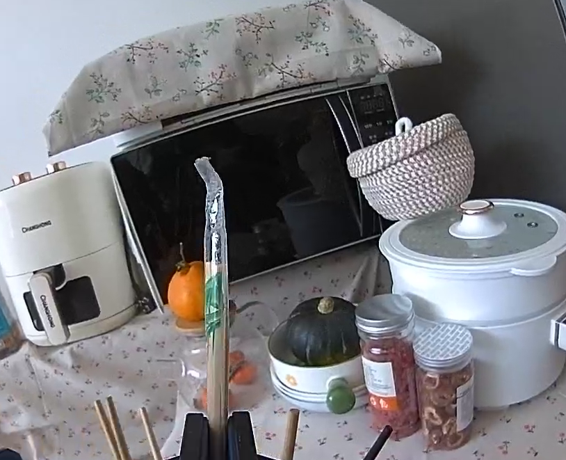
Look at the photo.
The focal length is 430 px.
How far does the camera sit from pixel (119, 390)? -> 650 millimetres
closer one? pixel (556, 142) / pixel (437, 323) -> Pixel (437, 323)
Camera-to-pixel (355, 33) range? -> 605 millimetres
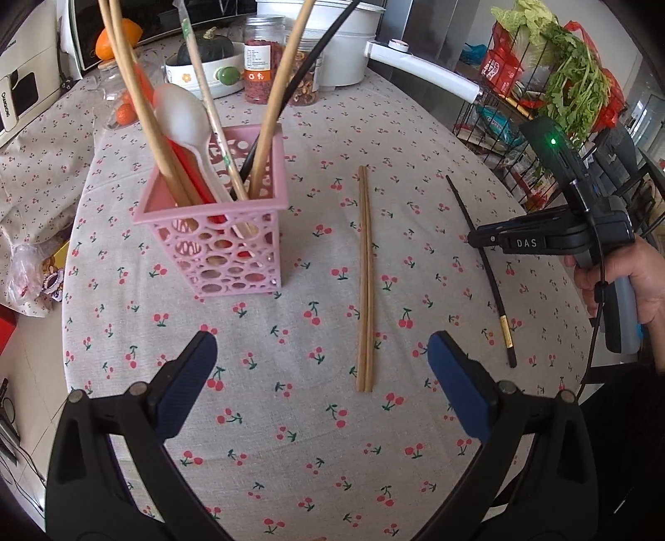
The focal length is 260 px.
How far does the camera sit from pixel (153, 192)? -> 109 millimetres
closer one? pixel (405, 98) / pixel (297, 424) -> Pixel (297, 424)
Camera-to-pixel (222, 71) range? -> 262 millimetres
